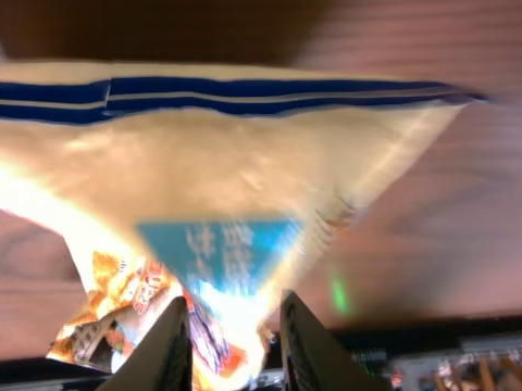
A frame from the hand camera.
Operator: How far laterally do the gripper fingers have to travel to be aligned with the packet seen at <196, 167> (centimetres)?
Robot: 1.3 cm to the left
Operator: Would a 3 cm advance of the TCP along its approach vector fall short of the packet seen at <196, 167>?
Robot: Yep
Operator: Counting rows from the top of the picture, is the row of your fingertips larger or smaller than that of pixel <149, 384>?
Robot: Smaller
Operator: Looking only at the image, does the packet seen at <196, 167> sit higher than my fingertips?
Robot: Yep
